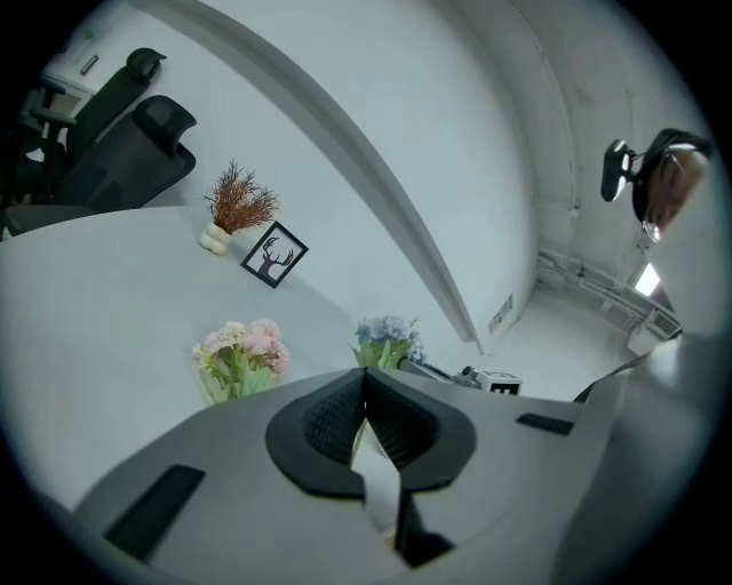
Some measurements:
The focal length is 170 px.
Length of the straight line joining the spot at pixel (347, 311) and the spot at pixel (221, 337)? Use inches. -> My estimate is 37.0 in.
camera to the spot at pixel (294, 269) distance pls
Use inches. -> Its depth is about 35.4 in.
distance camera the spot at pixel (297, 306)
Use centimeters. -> That's 63.9 cm.
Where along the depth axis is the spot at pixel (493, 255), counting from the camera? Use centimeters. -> Depth: 129.7 cm.
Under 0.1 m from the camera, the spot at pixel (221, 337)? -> No
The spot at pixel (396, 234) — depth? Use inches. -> I'd estimate 41.0 in.
